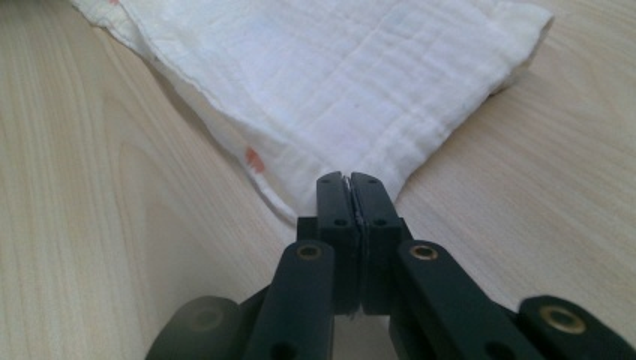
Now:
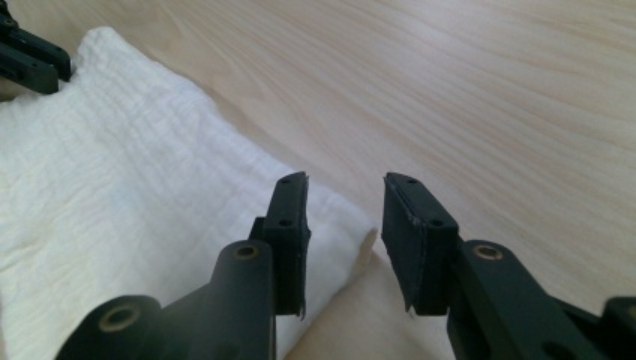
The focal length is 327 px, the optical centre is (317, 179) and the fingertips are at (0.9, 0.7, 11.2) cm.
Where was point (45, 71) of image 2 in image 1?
out of view
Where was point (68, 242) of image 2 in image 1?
[218, 50]
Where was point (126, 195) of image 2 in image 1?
[268, 23]
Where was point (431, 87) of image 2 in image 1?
out of view
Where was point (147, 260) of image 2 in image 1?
[297, 73]
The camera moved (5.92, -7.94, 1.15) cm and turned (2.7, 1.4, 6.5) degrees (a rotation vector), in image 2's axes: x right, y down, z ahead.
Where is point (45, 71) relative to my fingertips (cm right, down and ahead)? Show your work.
Match in image 1: out of view, so can't triangulate
Estimated depth ≈ 22.2 cm
Right of the camera ≈ -18.6 cm
Down from the camera ≈ -7.4 cm
From the fingertips = (right, down, depth) - fingertips = (-18.6, -7.4, 22.2) - (0.9, 0.7, 11.2) = (-19.5, -8.1, 11.0) cm
Between the fingers? no
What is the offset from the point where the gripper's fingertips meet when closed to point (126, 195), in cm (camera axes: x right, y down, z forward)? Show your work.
Match in image 1: (268, 23)
Lens distortion: small
Corrected for the turn = (268, 23) rotated by (-2.7, -1.4, -6.5) degrees = (245, 48)
Shift in y = 48 - 195 = -147 px
Pixels from centre = 48 - 179 = -131 px
Depth = (focal length × move down - pixels from centre × move ahead) / shift = (327 × (-7.94) - (-131) × 1.15) / (-147) = (-2596.38 - (-150.65)) / (-147) = -2445.73 / (-147) = 16.6 cm
Right of the camera = (x - centre x) × depth / focal length = (126 - 317) × 16.6 / 327 = -9.7 cm
Down from the camera = (y - centre y) × depth / focal length = (195 - 179) × 16.6 / 327 = 0.8 cm
From the fingertips = (right, down, depth) - fingertips = (-9.7, 0.8, 16.6) - (0.9, 0.7, 11.2) = (-10.6, 0.1, 5.4) cm
Between the fingers? no
